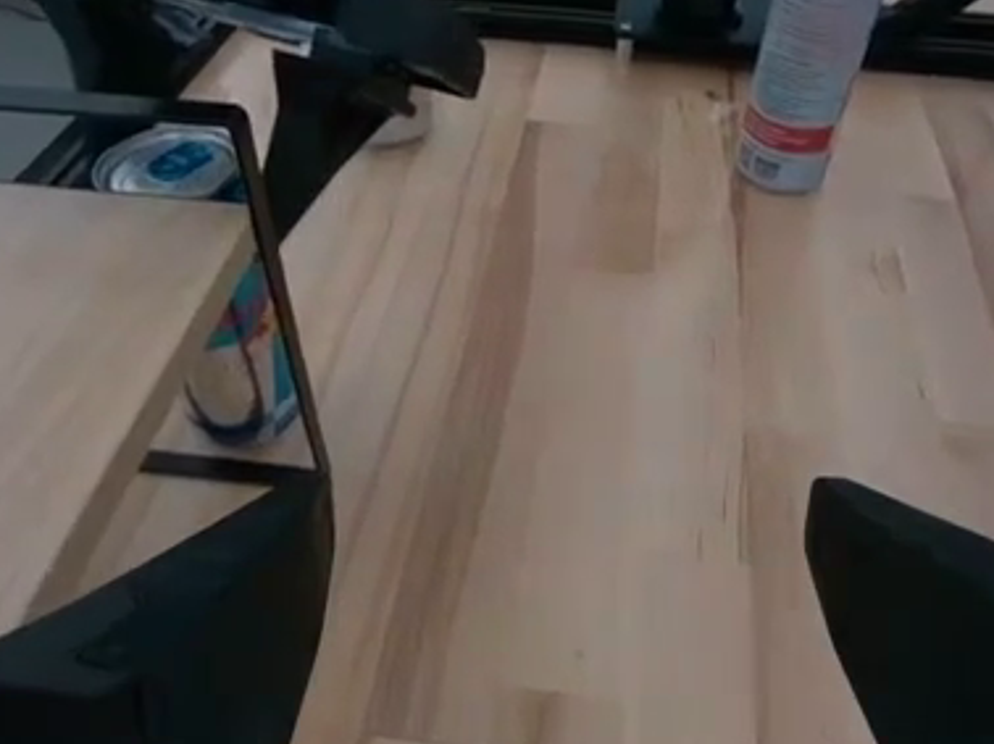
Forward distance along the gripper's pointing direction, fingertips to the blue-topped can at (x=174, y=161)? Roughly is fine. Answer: About 18 cm along the axis.
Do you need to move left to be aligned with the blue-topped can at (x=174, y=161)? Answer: Yep.
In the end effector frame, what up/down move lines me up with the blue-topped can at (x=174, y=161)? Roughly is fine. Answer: Shift 3 cm up to line up.
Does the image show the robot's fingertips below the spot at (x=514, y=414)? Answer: Yep.
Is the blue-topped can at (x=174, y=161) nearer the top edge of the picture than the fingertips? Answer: Yep.
